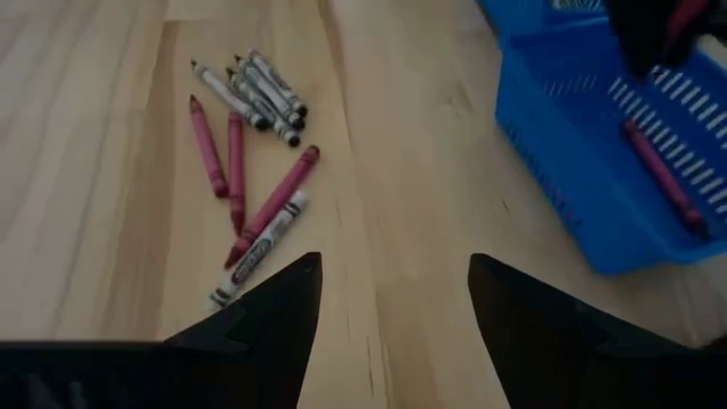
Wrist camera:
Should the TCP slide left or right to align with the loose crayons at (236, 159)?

left

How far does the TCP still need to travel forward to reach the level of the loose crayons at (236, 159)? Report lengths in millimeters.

129

